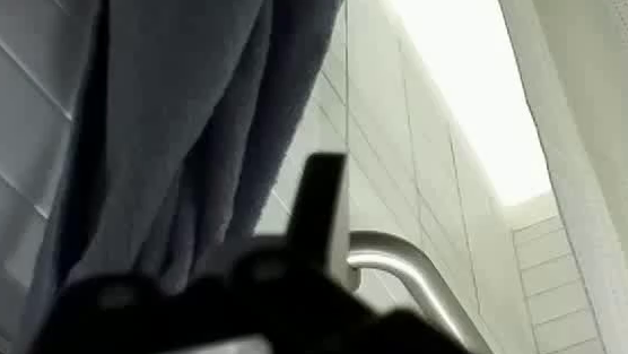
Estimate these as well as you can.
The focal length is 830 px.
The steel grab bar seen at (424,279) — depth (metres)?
About 0.868 m.

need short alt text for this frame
Upward view of a tiled space with a hanging grey towel, a curved metal bar and a bright light overhead, with dark blurry shapes in front.

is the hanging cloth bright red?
No, it's greyish.

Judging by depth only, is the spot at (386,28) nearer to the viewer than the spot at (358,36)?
No.

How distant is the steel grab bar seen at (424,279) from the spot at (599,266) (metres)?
Best guess: 0.254 m.

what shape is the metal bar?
It's a round tube that bends in a smooth curve.

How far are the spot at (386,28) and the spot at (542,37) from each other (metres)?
Looks like 0.653 m.

